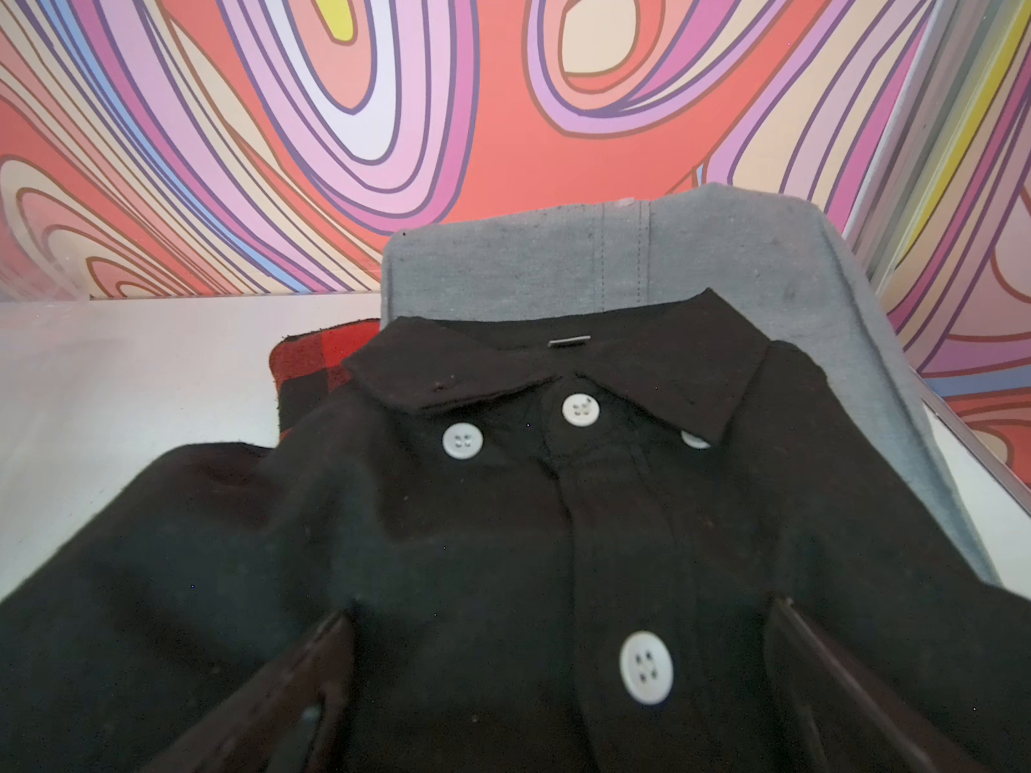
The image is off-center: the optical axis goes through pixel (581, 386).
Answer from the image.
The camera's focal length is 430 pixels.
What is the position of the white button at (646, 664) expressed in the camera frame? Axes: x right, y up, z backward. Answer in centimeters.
1.7, -5.4, -9.1
